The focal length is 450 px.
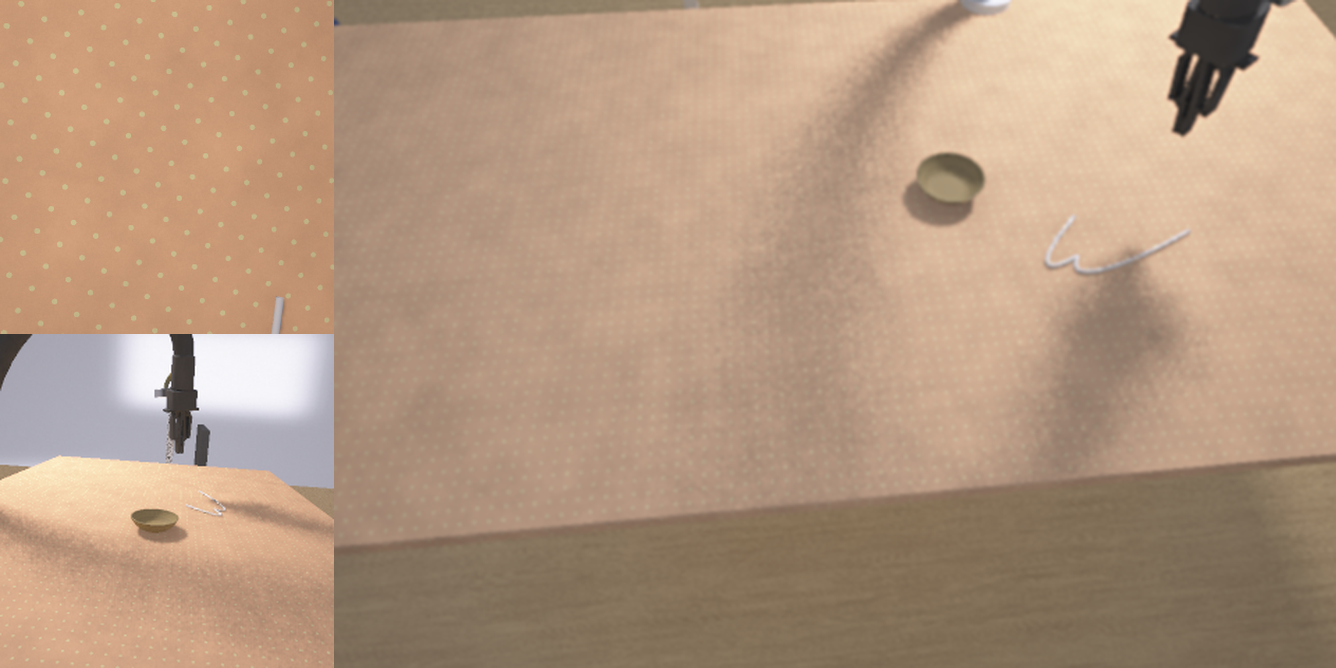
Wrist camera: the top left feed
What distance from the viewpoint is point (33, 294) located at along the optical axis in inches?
9.73

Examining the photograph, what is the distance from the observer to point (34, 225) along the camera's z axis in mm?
249

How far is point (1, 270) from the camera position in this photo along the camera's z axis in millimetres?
246

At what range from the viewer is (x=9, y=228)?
248 mm

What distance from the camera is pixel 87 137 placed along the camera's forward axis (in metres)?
0.255

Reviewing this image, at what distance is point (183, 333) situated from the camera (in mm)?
255

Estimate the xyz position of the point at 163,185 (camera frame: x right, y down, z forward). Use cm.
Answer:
(-0.2, 1.1, 25.8)

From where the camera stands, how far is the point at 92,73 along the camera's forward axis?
0.845 ft

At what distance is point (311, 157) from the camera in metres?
0.269

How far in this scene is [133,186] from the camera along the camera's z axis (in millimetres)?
256
